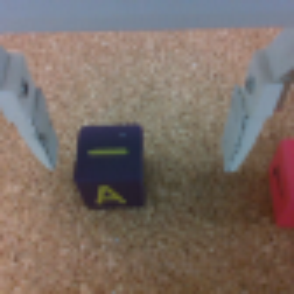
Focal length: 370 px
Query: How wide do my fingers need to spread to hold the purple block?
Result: 3.4 centimetres.
